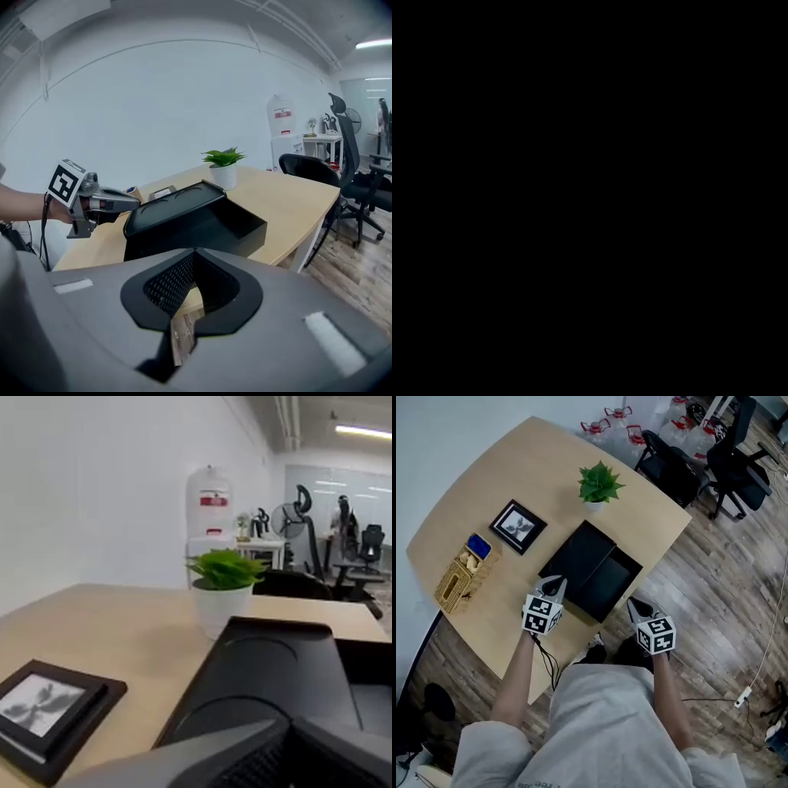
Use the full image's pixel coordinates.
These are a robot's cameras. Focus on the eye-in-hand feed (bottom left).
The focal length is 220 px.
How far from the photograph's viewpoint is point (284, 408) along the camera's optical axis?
8.765 feet

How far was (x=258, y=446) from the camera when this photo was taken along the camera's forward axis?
310.7cm

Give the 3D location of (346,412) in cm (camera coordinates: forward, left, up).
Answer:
(288.7, -235.3, 339.9)

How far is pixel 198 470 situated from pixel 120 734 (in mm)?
1663

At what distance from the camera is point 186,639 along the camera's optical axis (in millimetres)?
416

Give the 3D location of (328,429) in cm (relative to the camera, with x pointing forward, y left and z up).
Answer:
(360.1, -241.1, 352.2)

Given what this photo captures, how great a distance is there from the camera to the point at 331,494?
13.042 ft

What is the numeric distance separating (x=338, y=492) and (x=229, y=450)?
10.356 ft

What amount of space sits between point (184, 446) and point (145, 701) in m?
1.644

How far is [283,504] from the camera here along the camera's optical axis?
14.228 ft

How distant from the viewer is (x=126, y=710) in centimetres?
25.8

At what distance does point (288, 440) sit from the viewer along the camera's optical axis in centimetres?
376.3

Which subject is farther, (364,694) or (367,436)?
(367,436)

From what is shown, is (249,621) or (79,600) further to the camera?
(79,600)

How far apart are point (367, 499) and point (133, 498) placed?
15.309 feet

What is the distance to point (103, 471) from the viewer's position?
37.90 inches

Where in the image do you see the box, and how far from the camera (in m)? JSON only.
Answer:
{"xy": [260, 669], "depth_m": 0.196}

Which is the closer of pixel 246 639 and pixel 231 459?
pixel 246 639
